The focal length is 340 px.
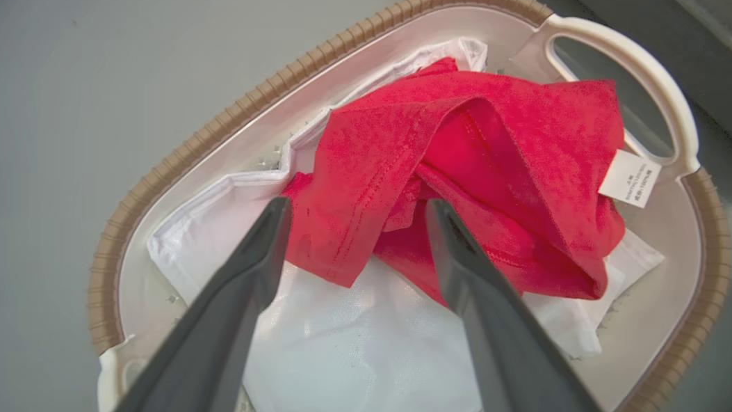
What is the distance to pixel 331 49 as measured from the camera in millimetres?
191

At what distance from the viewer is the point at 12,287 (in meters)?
0.27

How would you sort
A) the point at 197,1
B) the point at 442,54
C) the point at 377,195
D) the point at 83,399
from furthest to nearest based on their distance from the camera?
the point at 197,1 > the point at 83,399 > the point at 442,54 > the point at 377,195

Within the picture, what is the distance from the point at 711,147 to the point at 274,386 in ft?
1.58

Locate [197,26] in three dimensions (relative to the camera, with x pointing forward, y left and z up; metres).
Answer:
(0.325, 0.173, 0.185)

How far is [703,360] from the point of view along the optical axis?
0.33 metres

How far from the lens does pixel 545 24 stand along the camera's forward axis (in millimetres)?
193

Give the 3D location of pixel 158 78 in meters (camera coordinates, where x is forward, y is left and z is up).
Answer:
(0.313, 0.204, 0.126)

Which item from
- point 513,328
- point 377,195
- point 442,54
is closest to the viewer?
point 513,328

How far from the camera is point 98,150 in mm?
297

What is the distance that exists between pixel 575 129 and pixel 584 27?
0.06m

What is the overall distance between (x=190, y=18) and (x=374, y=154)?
0.991 feet

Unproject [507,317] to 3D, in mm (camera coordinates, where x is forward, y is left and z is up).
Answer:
(70, -28, -22)

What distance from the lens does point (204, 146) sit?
17.4 cm

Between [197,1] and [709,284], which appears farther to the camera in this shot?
[197,1]

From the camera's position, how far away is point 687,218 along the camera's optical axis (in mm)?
187

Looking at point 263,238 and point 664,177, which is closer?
point 263,238

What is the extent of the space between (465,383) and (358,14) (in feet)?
1.14

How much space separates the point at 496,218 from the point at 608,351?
0.10 meters

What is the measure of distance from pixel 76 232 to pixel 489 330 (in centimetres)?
35.7

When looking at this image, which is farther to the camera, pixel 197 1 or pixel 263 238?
pixel 197 1

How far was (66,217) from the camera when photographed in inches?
11.25

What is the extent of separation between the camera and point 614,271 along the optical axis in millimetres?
212
